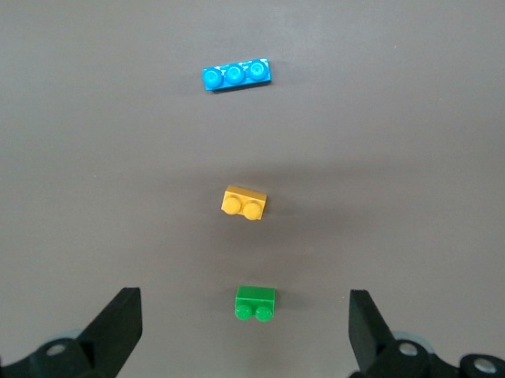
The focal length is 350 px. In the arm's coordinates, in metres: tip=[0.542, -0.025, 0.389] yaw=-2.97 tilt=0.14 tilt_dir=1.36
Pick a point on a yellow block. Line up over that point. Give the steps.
Yellow block: at (245, 203)
Where the gripper would land: (275, 149)
Offset right in the image ≈ -0.045 m
Offset up in the image ≈ -0.073 m
Image right, in the arm's axes = (cos(yaw), sin(yaw)) = (cos(-2.97), sin(-2.97)) = (-0.985, -0.171)
Image up, in the arm's axes = (-sin(yaw), cos(yaw)) = (0.171, -0.985)
Move = offset right * image right + offset up * image up = -0.045 * (-0.985, -0.171) + (-0.073) * (0.171, -0.985) = (0.032, 0.080) m
New position = tip + move = (0.542, -0.025) + (0.032, 0.080) = (0.574, 0.055) m
Distance to move = sqrt(0.032^2 + 0.080^2) = 0.086 m
Lined up to begin with (within 0.02 m)? 0.086 >= 0.02, so no
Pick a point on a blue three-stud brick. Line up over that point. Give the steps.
Blue three-stud brick: at (236, 75)
Where the gripper would land: (275, 149)
Offset right in the image ≈ -0.050 m
Offset up in the image ≈ 0.111 m
Image right, in the arm's axes = (cos(yaw), sin(yaw)) = (cos(-2.97), sin(-2.97)) = (-0.985, -0.171)
Image up, in the arm's axes = (-sin(yaw), cos(yaw)) = (0.171, -0.985)
Move = offset right * image right + offset up * image up = -0.050 * (-0.985, -0.171) + 0.111 * (0.171, -0.985) = (0.068, -0.101) m
New position = tip + move = (0.542, -0.025) + (0.068, -0.101) = (0.610, -0.126) m
Distance to move = sqrt(0.068^2 + (-0.101)^2) = 0.122 m
Lined up to begin with (within 0.02 m)? 0.122 >= 0.02, so no
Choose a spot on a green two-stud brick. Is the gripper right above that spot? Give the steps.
Green two-stud brick: at (255, 302)
Where the gripper would land: (275, 149)
Offset right in the image ≈ -0.036 m
Offset up in the image ≈ -0.240 m
Image right, in the arm's axes = (cos(yaw), sin(yaw)) = (cos(-2.97), sin(-2.97)) = (-0.985, -0.171)
Image up, in the arm's axes = (-sin(yaw), cos(yaw)) = (0.171, -0.985)
Move = offset right * image right + offset up * image up = -0.036 * (-0.985, -0.171) + (-0.240) * (0.171, -0.985) = (-0.006, 0.243) m
New position = tip + move = (0.542, -0.025) + (-0.006, 0.243) = (0.536, 0.218) m
Distance to move = sqrt((-0.006)^2 + 0.243^2) = 0.243 m
Lined up (within 0.02 m)? 0.243 >= 0.02, so no
